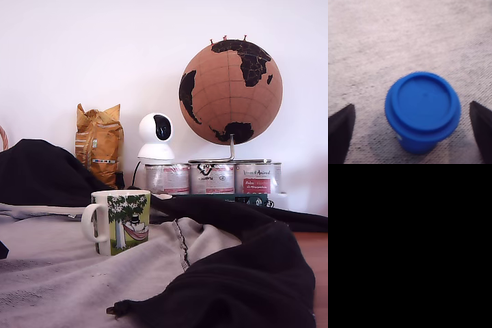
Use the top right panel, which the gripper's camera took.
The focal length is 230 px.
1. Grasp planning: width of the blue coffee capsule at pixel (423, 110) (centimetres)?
Best guess: 3.4 centimetres.
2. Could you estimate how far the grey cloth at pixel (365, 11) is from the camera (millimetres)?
It's about 207 millimetres away.
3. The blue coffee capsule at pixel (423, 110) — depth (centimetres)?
Somewhere near 10.4 centimetres.
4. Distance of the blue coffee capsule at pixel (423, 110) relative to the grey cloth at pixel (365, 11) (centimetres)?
It comes to 12.9 centimetres.
